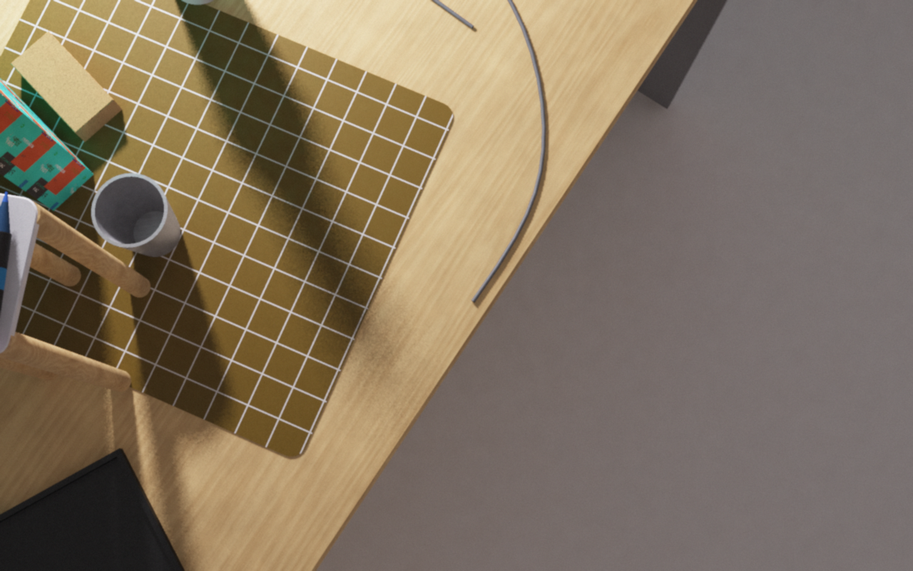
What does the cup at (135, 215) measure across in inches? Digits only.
3.1
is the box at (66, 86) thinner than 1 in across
nope
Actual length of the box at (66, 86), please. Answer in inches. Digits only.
4.0
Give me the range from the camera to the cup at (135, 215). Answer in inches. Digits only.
43.8
